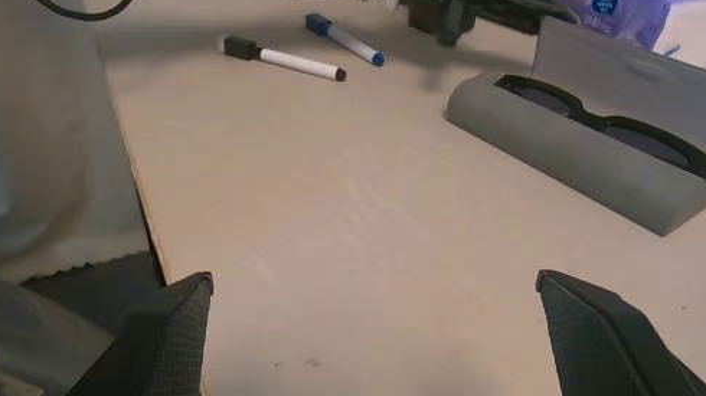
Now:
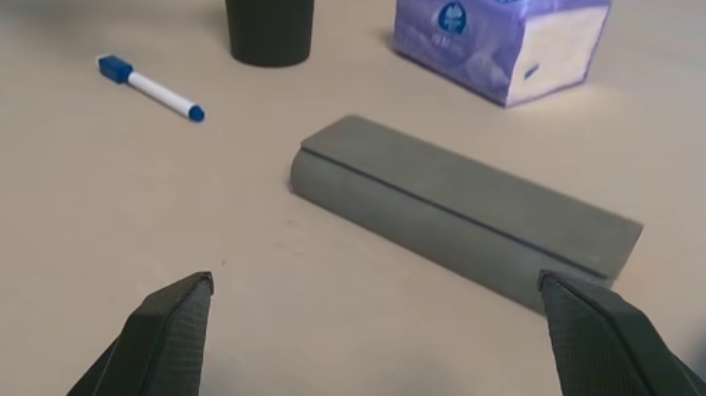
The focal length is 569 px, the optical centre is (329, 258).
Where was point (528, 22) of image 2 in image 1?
[673, 5]
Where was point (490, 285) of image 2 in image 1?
[592, 195]
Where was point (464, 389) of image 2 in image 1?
[556, 254]
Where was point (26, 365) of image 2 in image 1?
[257, 194]
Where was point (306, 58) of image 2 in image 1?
[471, 28]
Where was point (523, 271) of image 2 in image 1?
[619, 183]
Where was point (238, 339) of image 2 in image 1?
[396, 201]
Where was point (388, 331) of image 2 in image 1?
[506, 213]
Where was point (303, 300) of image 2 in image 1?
[445, 186]
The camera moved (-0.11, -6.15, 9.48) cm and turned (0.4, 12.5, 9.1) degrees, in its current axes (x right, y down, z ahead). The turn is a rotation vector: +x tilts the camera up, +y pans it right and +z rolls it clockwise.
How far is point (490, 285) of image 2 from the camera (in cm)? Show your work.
In image 1: (592, 195)
Lens distortion: small
With the camera's turn undone = (592, 195) rotated by (-0.4, -12.5, -9.1) degrees = (442, 175)
Disparity in y = 175 - 285 = -110 px
Pixels from centre = 175 - 258 = -83 px
Depth = (focal length * move down - pixels from centre * move ahead) / disparity = (569 * (-6.15) - (-83) * 9.48) / (-110) = (-3499.35 - (-786.84)) / (-110) = -2712.51 / (-110) = 24.7 cm
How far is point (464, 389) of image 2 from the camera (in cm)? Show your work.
In image 1: (556, 254)
Lens distortion: small
With the camera's turn undone = (556, 254) rotated by (-0.4, -12.5, -9.1) degrees = (419, 234)
Disparity in y = 234 - 389 = -155 px
Pixels from centre = 234 - 258 = -24 px
Depth = (focal length * move down - pixels from centre * move ahead) / disparity = (569 * (-6.15) - (-24) * 9.48) / (-155) = (-3499.35 - (-227.52)) / (-155) = -3271.83 / (-155) = 21.1 cm
